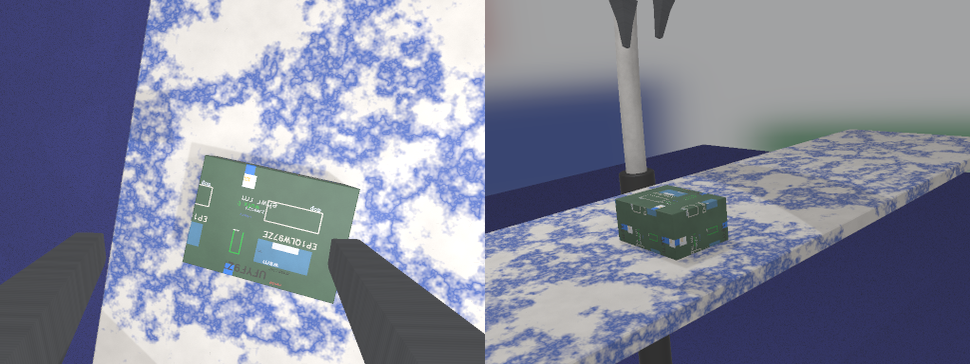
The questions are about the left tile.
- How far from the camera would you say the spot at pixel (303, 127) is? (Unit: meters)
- About 0.413m
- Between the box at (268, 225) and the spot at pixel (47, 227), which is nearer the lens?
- The box at (268, 225)
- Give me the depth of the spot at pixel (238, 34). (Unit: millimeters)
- About 413mm
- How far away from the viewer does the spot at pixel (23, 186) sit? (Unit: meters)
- About 1.459m
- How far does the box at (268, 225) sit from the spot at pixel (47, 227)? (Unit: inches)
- About 56.3in
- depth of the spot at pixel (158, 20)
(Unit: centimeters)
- About 42.0cm
